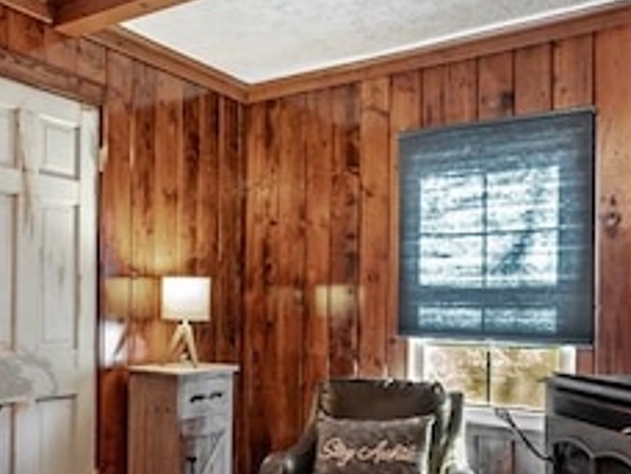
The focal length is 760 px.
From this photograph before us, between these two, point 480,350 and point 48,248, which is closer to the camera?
point 48,248

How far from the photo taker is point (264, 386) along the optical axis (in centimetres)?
468

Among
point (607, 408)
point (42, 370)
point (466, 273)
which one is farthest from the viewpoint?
point (466, 273)

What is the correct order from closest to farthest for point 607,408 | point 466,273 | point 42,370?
point 607,408 → point 42,370 → point 466,273

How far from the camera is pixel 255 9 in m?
3.68

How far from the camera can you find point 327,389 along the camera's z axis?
11.6 ft

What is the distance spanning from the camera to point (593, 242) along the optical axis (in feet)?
12.1

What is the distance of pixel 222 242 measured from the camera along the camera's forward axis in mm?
4649

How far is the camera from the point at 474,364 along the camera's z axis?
4091 millimetres

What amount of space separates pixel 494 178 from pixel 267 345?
5.62ft

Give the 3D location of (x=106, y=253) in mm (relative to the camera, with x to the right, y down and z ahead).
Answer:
(-1077, 94, 3787)

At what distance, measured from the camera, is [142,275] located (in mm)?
4032

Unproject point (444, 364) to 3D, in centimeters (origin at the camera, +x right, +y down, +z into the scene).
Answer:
(69, 71, 418)

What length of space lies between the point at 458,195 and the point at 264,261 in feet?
4.32

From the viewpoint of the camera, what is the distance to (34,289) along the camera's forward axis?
337 centimetres

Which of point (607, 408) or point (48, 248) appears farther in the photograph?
point (48, 248)

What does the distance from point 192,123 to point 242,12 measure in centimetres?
93

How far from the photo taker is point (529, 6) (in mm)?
3708

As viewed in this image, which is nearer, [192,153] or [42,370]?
[42,370]

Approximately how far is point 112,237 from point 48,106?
0.72m

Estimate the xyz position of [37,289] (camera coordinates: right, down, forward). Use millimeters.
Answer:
(-1289, 249, 3381)

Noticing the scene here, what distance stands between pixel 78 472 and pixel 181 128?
6.52 feet

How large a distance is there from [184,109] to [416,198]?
1425 mm
